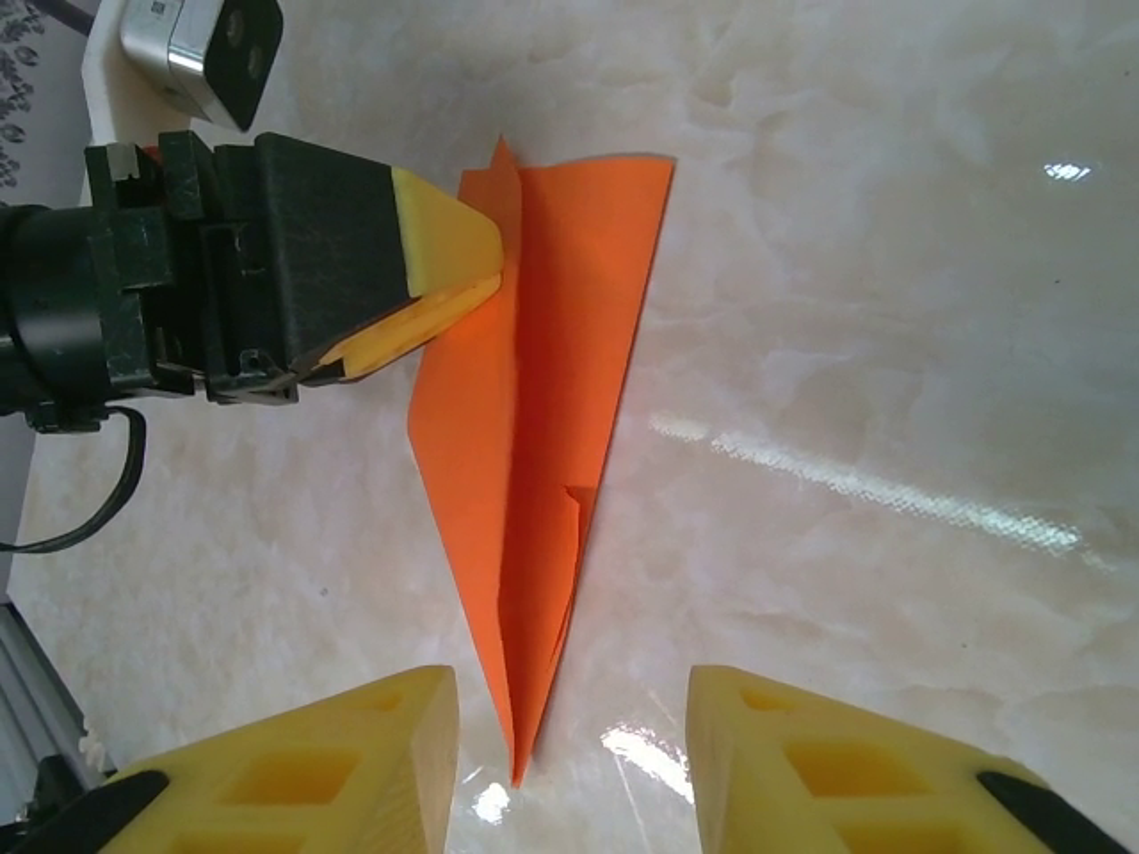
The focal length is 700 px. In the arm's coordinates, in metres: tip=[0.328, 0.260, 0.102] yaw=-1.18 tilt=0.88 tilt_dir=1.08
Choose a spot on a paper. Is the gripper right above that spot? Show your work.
Paper: at (516, 399)
Going straight down, the gripper lands at: (812, 638)
Offset right in the image: about -0.090 m
Offset up in the image: about 0.071 m
Image right, in the arm's axes = (cos(yaw), sin(yaw)) = (cos(-1.18), sin(-1.18)) = (0.381, -0.925)
Image up, in the arm's axes = (-sin(yaw), cos(yaw)) = (0.925, 0.381)
Move = offset right * image right + offset up * image up = -0.090 * (0.381, -0.925) + 0.071 * (0.925, 0.381) = (0.031, 0.110) m
Goal = tip + move = (0.328, 0.260) + (0.031, 0.110) = (0.359, 0.370) m
Length of the move = sqrt(0.031^2 + 0.110^2) = 0.114 m
Lined up (within 0.02 m)? 0.114 >= 0.02, so no
